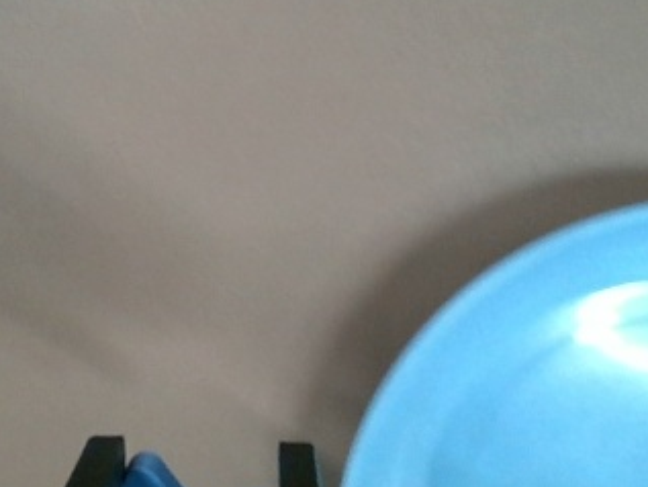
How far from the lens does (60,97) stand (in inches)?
8.77

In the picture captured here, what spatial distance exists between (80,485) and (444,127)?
14.5 cm

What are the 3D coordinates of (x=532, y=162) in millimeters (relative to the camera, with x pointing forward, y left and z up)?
(237, -60, 24)

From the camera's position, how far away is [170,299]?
23.7 cm

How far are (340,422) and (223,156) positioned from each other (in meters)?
0.090

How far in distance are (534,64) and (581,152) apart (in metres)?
0.029

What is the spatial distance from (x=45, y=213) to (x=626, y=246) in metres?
0.166

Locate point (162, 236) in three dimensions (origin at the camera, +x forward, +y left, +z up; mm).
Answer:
(233, 48, 2)

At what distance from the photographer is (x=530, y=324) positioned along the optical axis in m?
0.239

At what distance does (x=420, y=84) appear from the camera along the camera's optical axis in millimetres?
230

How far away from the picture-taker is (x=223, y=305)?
239 mm

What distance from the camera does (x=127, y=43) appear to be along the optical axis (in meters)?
0.221

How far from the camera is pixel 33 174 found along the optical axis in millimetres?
227

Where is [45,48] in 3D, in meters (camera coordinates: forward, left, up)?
(0.220, 0.080, 0.056)

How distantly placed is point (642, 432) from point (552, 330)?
4.4 centimetres

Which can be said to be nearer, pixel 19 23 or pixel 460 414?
pixel 19 23

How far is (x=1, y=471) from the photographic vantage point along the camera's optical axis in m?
0.244

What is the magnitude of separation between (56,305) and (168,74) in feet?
0.255

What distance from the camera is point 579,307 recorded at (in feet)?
0.785
